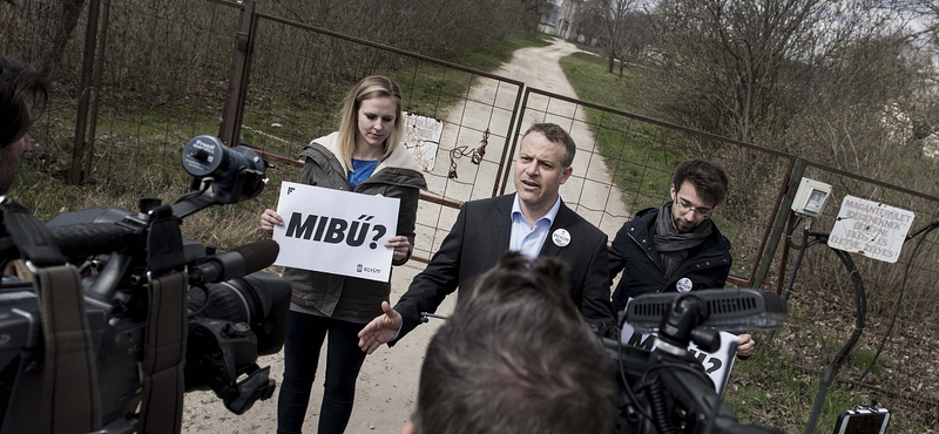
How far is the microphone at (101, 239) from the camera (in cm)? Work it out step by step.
Edges: (55, 244), (141, 232)
Physical size across the line of sight ≈ 17.0 cm
Size in the image = sqrt((141 - 55)^2 + (244 - 232)^2) = 87 px
Focal length ≈ 690 px
Depth = focal length * physical size / size in the image = 690 * 17.0 / 87 = 134.8 cm
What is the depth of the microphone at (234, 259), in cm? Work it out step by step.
Edges: (189, 277), (279, 249)
Physical size across the line of sight ≈ 22.3 cm
Size in the image = sqrt((279 - 189)^2 + (277 - 249)^2) = 94 px
Depth = focal length * physical size / size in the image = 690 * 22.3 / 94 = 163.7 cm
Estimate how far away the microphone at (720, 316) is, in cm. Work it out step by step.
Edges: (623, 310), (787, 308)
Physical size across the line of sight ≈ 28.1 cm
Size in the image = sqrt((787 - 623)^2 + (310 - 308)^2) = 164 px
Depth = focal length * physical size / size in the image = 690 * 28.1 / 164 = 118.2 cm
